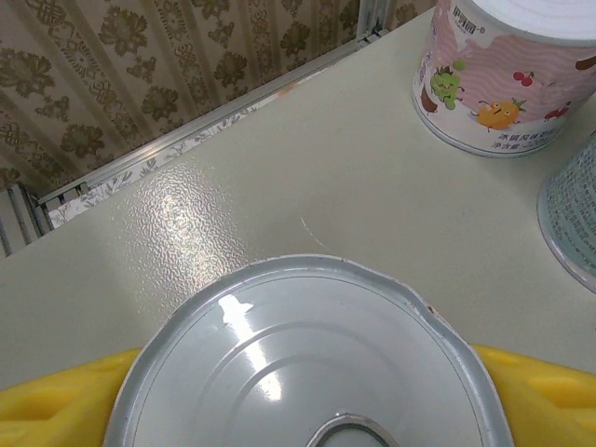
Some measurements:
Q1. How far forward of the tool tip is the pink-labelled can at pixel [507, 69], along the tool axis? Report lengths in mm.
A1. Around 71 millimeters to go.

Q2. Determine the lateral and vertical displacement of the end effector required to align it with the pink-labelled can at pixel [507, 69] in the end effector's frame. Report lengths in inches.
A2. Move 2.9 inches right and 2.6 inches up.

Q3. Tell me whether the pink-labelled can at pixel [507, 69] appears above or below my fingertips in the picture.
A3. The pink-labelled can at pixel [507, 69] appears above the fingertips in the picture.

